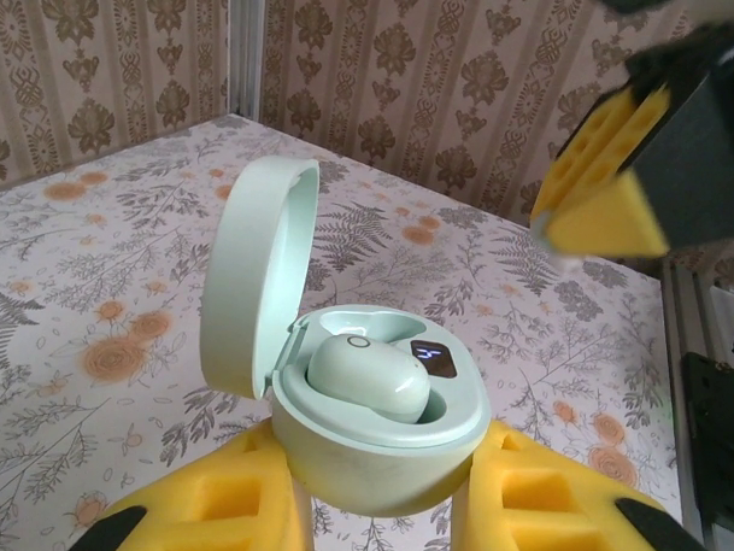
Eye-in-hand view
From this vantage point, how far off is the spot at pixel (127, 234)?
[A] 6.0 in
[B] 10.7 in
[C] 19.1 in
[C] 19.1 in
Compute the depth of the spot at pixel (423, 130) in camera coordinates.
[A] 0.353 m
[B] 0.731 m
[B] 0.731 m
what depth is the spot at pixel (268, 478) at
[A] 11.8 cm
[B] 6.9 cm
[B] 6.9 cm
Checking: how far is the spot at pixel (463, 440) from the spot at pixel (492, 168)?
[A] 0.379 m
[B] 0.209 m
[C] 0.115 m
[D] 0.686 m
[D] 0.686 m
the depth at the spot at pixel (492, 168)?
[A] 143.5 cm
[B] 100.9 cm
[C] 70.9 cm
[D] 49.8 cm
[C] 70.9 cm
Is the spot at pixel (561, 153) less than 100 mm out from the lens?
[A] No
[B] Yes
[A] No
